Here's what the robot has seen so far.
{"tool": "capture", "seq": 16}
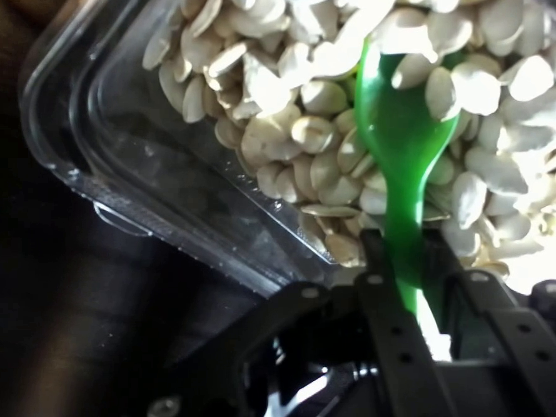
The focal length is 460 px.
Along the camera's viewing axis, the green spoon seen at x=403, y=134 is 13.9 centimetres out.
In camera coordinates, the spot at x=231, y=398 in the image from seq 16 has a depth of 8.7 centimetres.
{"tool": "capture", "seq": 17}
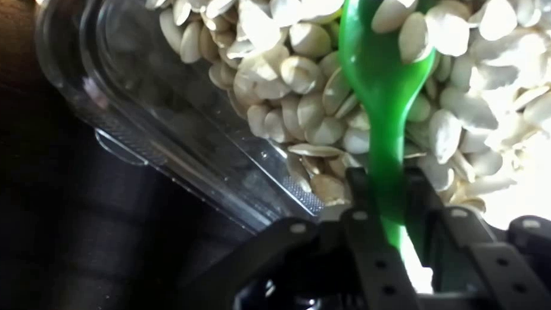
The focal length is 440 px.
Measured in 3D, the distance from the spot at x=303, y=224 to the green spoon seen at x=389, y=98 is 5.4 centimetres.
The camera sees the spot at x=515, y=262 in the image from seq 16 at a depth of 16.4 centimetres.
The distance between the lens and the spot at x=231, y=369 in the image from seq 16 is 9.3 centimetres.
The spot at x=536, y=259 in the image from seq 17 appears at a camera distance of 11.0 centimetres.
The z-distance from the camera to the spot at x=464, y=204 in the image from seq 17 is 16.8 centimetres.
